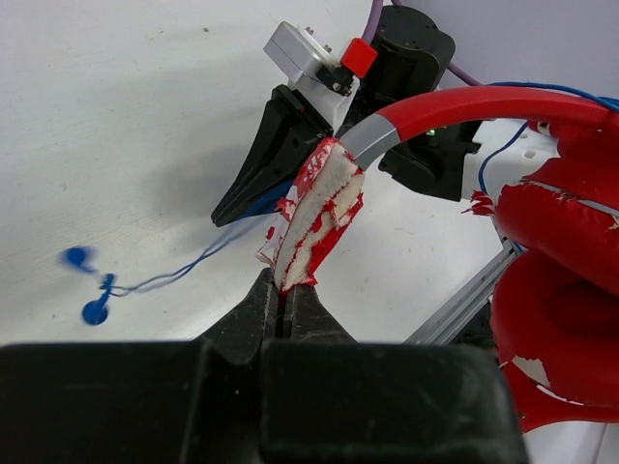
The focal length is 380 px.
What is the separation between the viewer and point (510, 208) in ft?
0.45

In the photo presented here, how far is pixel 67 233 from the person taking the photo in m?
0.35

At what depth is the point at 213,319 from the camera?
0.41 m

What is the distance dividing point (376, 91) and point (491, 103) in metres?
0.22

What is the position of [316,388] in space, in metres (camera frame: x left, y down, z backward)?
(-0.001, 0.013, -0.032)

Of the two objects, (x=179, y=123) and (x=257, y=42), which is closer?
(x=179, y=123)

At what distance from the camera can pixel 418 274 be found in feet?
1.90

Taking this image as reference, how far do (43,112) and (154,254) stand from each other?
0.548 ft

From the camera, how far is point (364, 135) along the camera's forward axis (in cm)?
11.0

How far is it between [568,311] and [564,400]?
1.79 inches

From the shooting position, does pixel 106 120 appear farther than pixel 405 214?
No

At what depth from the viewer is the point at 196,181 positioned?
42.0 centimetres

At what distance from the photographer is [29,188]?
0.34 meters

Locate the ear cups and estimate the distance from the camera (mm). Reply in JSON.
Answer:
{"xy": [561, 289], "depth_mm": 161}

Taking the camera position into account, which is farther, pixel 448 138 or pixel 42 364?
pixel 448 138

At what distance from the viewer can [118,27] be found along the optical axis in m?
0.40

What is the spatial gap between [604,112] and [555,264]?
7.7 centimetres

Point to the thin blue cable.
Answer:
(174, 275)

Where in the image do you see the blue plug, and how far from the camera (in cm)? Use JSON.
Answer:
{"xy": [94, 311], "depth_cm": 34.7}

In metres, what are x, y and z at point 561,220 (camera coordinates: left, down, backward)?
(-0.087, -0.005, -0.126)
